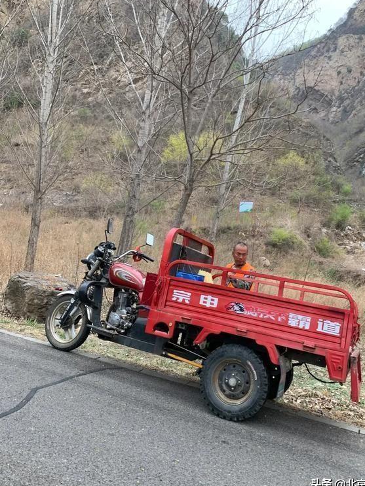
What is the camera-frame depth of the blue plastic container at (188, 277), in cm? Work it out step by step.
Edges: (176, 274), (204, 278)
Actual size across the line of sight ≈ 31.3 cm
Size in the image = √((204 − 176)² + (278 − 274)²) = 28 px
Focal length ≈ 430 px
Distance from the camera = focal length × actual size ÷ size in the image = 430 × 31.3 ÷ 28 = 480.7 cm
